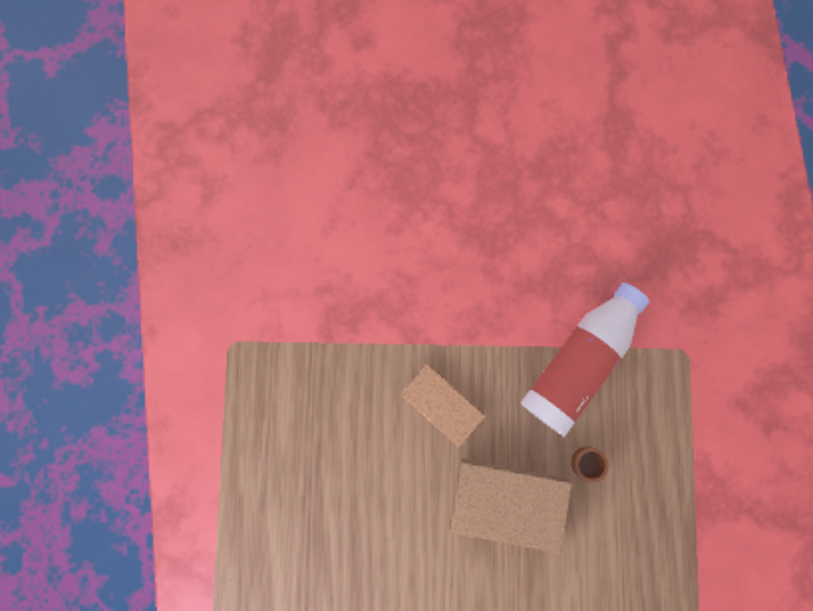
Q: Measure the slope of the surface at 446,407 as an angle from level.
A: 0°
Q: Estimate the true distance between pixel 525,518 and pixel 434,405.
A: 12.8 cm
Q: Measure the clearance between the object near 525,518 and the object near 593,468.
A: 1.0 cm
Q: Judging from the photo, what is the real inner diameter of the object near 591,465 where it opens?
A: 2.4 cm
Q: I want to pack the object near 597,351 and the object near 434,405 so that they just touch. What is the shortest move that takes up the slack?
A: 3.4 cm
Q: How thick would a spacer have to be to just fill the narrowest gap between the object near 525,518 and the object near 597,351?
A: 3.8 cm
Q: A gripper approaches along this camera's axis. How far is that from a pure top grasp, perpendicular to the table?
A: 5°
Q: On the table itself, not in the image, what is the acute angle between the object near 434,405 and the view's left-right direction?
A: 42°
